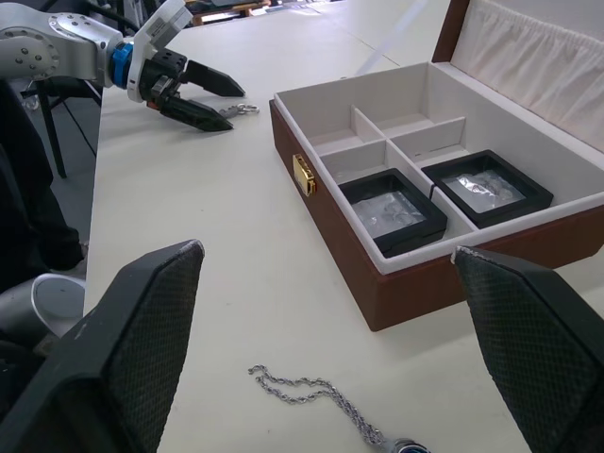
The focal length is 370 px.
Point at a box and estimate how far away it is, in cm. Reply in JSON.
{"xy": [411, 118], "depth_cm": 37.7}
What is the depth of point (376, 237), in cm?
25.9
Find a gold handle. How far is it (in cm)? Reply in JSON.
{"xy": [303, 174], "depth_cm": 26.3}
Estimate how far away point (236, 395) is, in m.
0.20
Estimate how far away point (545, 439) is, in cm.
6.9
